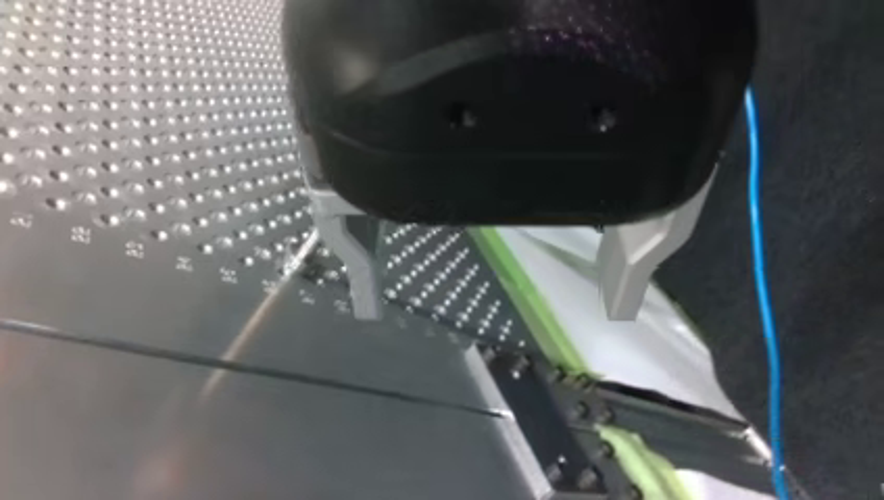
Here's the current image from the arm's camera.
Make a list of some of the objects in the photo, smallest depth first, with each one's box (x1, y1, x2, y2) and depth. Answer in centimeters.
- black metal bracket: [467, 346, 771, 500], 37.4 cm
- green tape: [469, 227, 690, 500], 38.5 cm

